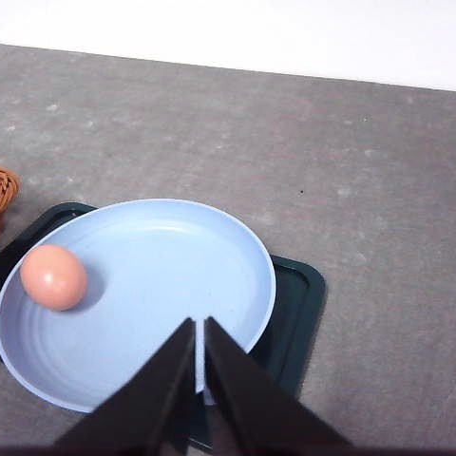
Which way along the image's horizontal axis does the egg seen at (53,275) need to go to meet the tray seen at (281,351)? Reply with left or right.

right

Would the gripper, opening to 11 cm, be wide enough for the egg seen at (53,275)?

yes

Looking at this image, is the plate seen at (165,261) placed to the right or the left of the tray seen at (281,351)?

left

